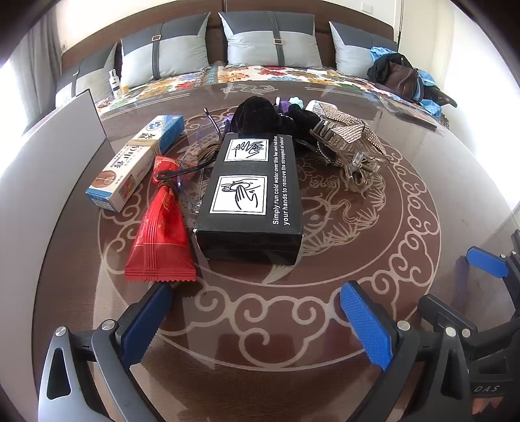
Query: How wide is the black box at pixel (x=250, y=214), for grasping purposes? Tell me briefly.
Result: Roughly 56 mm.
